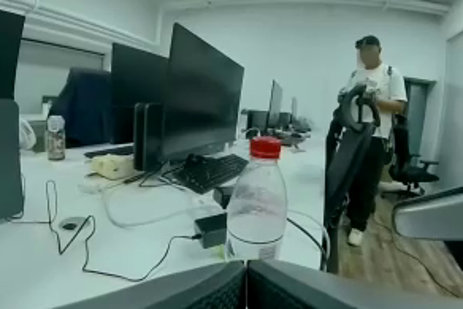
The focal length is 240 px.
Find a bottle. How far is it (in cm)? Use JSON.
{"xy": [257, 205], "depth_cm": 23.5}
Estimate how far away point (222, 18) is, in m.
3.801
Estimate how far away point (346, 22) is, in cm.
327.4
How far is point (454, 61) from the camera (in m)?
2.521
